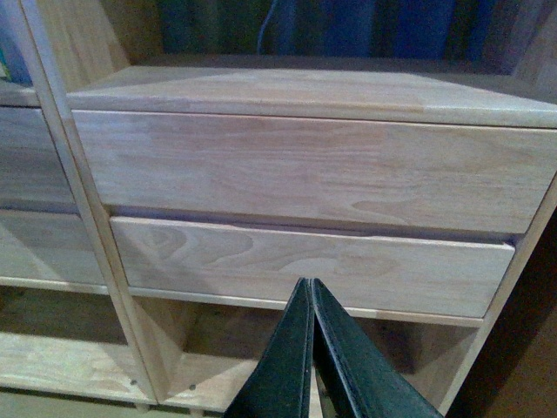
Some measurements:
I need the actual distance from pixel (321,291) to pixel (83,107), not the on-screen one. Answer in inches. Just the number. Answer: 16.5
distance pixel (24,337) and pixel (542,103)
Answer in inches. Just the number. Answer: 47.7
Of pixel (83,107) and pixel (24,337), which is a longer way from the camera? Answer: pixel (24,337)
At what distance from the camera does pixel (542,103) appear, in inches? Just the number. Answer: 14.4
For this photo, is pixel (330,319) or pixel (395,148) closer to the camera? Answer: pixel (330,319)
what depth is pixel (321,291) at
Answer in inches. Just the number. Answer: 3.6
From the camera, how far is pixel (266,47), in inches? Just the number. Answer: 27.4
